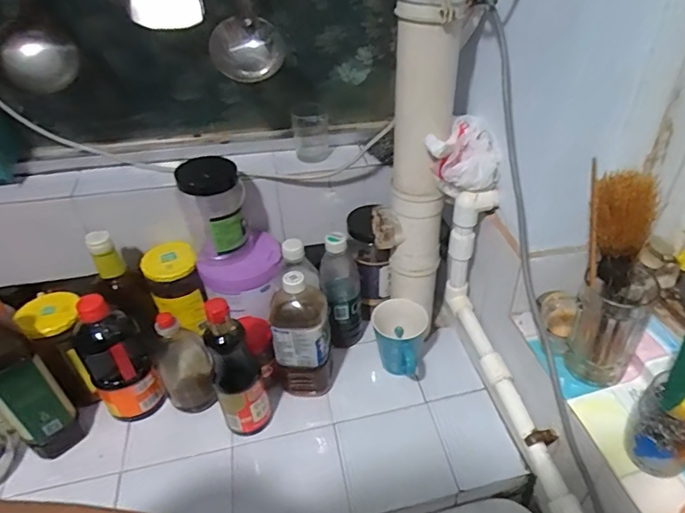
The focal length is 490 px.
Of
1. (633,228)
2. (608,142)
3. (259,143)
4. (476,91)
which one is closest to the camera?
(633,228)

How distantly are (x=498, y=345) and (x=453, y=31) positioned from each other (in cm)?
45.9

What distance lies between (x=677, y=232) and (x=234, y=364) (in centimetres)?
57.2

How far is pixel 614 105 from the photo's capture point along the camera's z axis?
1.650ft

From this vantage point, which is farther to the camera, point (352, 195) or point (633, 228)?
point (352, 195)

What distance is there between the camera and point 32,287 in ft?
2.730

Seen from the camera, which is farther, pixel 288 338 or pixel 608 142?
pixel 288 338

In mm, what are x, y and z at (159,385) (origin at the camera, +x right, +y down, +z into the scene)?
(-276, 198, 786)

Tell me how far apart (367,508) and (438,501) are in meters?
0.101

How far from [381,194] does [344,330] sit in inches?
9.61

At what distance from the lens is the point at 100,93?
743 mm

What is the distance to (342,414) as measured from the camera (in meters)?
0.768

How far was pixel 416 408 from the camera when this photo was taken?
0.764 metres

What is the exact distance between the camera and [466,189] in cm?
64.1

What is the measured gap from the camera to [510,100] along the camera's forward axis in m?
0.544

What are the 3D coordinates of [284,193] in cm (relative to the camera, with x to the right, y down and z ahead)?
(-9.0, -10.1, 80.8)

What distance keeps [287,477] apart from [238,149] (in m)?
0.517

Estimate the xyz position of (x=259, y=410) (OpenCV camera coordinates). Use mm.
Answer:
(-118, 223, 725)

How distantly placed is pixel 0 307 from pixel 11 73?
32.8 cm

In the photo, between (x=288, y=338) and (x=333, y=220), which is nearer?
(x=288, y=338)

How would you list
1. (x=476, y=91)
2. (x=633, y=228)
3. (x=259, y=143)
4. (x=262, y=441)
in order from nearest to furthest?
(x=633, y=228)
(x=476, y=91)
(x=262, y=441)
(x=259, y=143)

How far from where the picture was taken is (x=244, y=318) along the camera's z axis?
771mm

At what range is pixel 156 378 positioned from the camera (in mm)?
778
